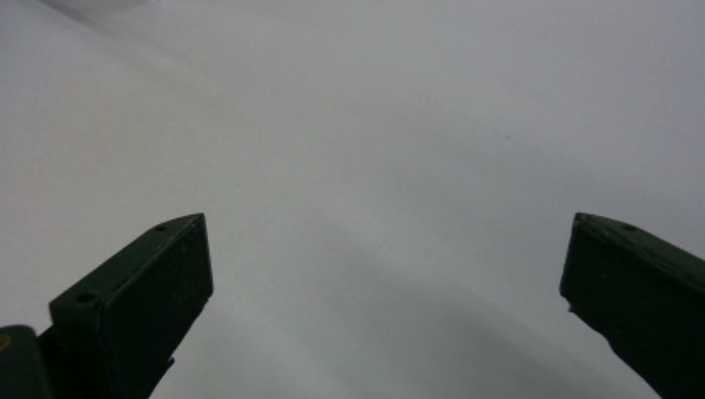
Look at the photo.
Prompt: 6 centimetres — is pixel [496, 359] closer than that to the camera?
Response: no

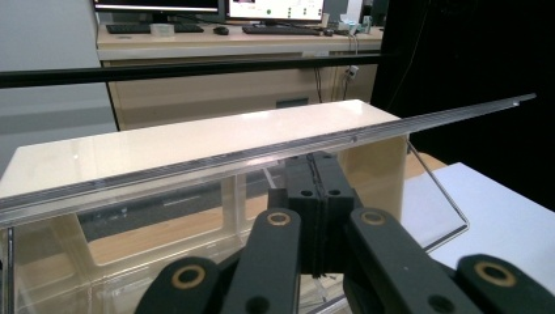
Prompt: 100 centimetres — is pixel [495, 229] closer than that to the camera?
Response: yes

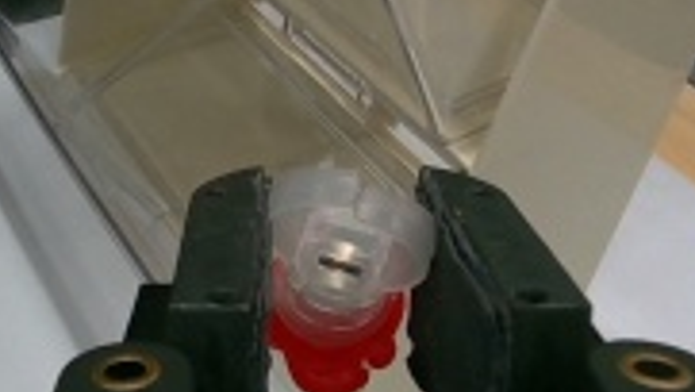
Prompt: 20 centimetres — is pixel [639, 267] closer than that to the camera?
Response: no

